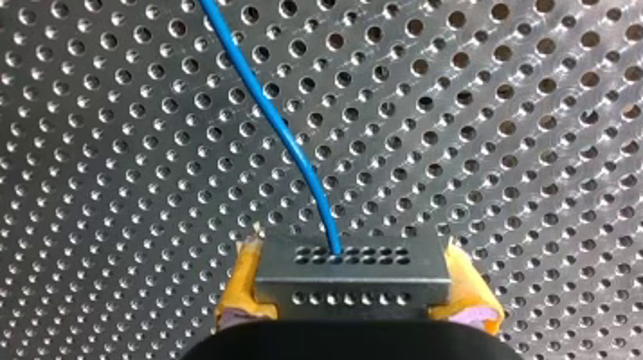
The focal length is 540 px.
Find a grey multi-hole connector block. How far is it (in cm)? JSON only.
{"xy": [377, 283], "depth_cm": 11.5}
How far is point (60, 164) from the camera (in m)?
0.334
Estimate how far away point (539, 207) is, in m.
0.307
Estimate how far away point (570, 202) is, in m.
0.307
